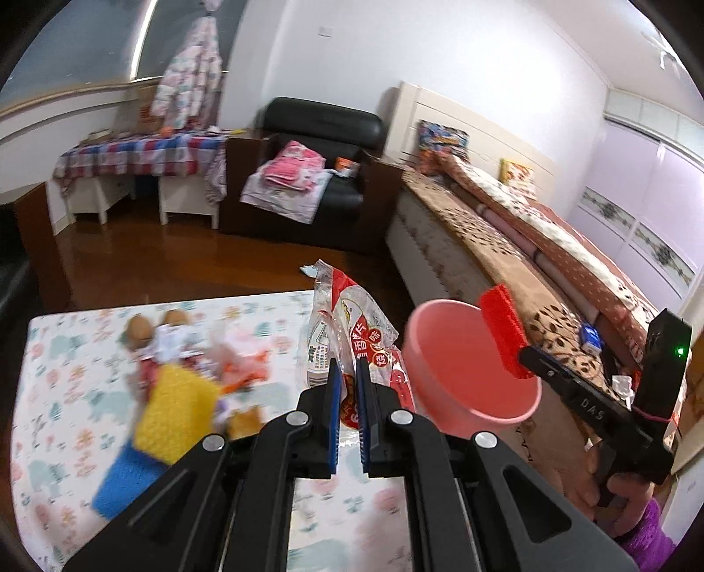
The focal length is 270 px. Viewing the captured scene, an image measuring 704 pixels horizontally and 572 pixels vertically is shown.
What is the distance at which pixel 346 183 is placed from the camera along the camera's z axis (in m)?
1.372

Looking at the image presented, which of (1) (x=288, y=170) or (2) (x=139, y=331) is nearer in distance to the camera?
(2) (x=139, y=331)

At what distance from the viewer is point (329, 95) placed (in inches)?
59.30

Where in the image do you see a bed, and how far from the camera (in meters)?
[506,229], 0.931 meters

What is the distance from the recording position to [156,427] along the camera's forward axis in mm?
142

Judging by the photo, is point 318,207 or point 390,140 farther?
point 390,140

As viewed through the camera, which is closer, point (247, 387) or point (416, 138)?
point (247, 387)

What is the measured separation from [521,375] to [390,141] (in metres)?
1.847

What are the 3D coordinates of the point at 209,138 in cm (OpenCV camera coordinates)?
(-70.7, -80.5, 106.2)

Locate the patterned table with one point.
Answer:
(62, 365)

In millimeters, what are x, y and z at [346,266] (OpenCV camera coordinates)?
(-13, -161, 1394)

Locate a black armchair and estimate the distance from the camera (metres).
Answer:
(317, 176), 1.271 metres

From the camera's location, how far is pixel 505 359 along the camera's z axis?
22.0 cm

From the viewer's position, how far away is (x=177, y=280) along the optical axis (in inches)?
40.68

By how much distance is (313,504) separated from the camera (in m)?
0.182

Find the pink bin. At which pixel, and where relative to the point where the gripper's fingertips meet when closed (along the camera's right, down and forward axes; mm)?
(467, 365), offset (211, 87, 315)

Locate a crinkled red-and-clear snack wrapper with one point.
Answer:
(348, 326)

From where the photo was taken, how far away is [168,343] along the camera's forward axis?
8.65 inches

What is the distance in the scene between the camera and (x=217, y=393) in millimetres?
192

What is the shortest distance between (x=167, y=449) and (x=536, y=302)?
73.7 centimetres

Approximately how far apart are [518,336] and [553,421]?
40.4cm

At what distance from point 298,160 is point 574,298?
1.358m
